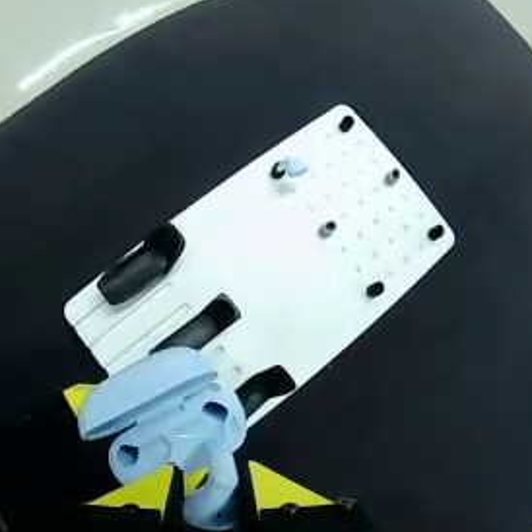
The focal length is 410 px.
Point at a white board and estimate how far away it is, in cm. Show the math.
Location: (259, 251)
Opposite edges: (203, 199), (328, 364)
Span in pixels = √((328 - 203)² + (364 - 199)²) = 207 px
Actual span ≈ 15.9 cm
Distance = focal length × actual span / span in pixels = 410 × 15.9 / 207 = 31.5 cm
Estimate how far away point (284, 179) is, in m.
0.311
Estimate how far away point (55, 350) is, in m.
0.299
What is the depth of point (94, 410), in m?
0.118
